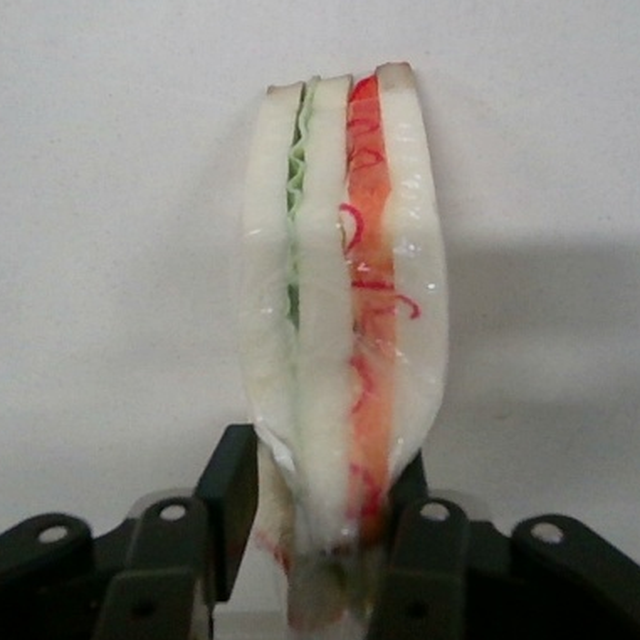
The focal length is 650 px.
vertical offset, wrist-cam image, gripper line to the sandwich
3.8 cm up.
